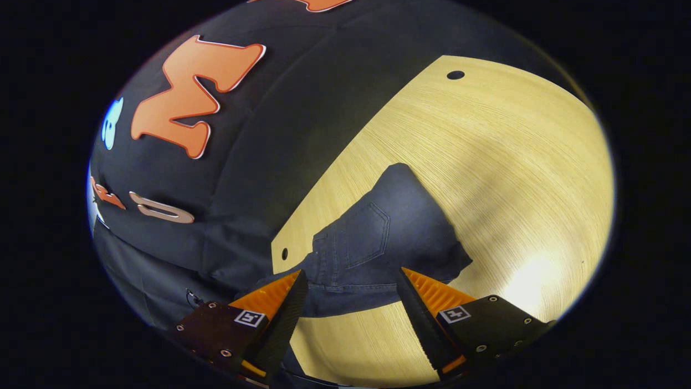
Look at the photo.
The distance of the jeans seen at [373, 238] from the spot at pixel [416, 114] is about 0.34 m.
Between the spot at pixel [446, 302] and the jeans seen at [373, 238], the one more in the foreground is the spot at pixel [446, 302].
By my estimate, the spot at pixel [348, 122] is 0.48 m from the camera.
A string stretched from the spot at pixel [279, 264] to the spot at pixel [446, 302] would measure 0.66 m.
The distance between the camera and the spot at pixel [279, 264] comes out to 0.60 m.
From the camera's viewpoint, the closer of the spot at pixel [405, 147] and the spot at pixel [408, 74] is the spot at pixel [405, 147].
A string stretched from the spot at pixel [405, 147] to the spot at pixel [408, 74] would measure 0.33 m.
